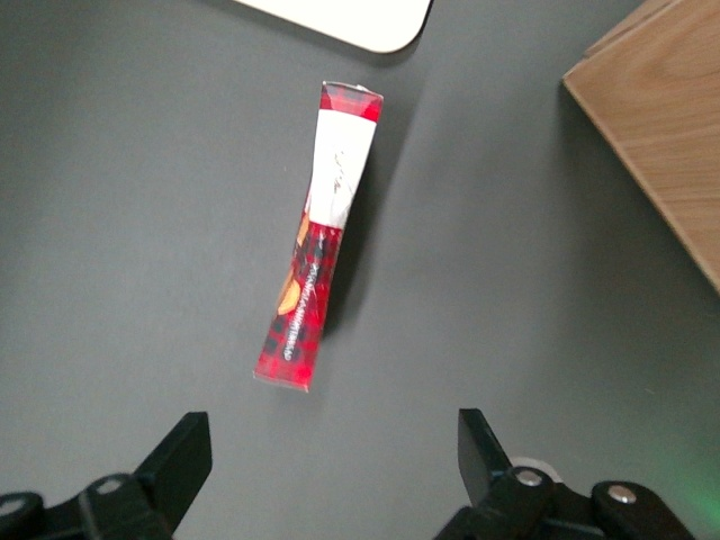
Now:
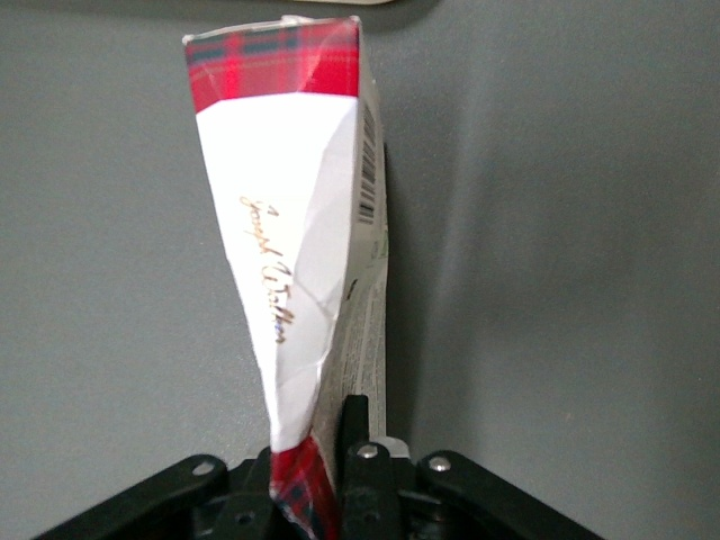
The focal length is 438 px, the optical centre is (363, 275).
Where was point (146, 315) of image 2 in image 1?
[219, 187]
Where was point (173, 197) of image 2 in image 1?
[246, 125]
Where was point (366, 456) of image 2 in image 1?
on the gripper
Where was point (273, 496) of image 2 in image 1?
on the gripper
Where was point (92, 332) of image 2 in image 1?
[185, 190]
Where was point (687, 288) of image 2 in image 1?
[487, 227]
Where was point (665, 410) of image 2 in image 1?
[465, 280]
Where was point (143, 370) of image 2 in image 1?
[212, 216]
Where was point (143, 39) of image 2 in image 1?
[244, 32]
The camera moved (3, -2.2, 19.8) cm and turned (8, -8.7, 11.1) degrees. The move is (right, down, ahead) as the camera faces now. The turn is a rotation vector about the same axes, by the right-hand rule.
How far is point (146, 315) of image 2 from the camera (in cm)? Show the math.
Same point in image 1: (219, 187)
Lens distortion: small
Corrected for the turn = (219, 187) rotated by (-8, 8.7, -11.1) degrees = (283, 273)
Parallax in x = 283 - 146 = 137 px
Pixels from centre = 283 - 363 = -80 px
Depth = (focal length * move right - pixels from centre * move ahead) / parallax = (438 * 3 - (-80) * 19.8) / 137 = (1314 - (-1584)) / 137 = 2898 / 137 = 21.2 cm
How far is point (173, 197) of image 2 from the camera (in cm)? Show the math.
Same point in image 1: (246, 125)
Lens distortion: small
Corrected for the turn = (246, 125) rotated by (-8, 8.7, -11.1) degrees = (298, 211)
Parallax in x = 298 - 173 = 125 px
Pixels from centre = 298 - 363 = -65 px
Depth = (focal length * move right - pixels from centre * move ahead) / parallax = (438 * 3 - (-65) * 19.8) / 125 = (1314 - (-1287)) / 125 = 2601 / 125 = 20.8 cm
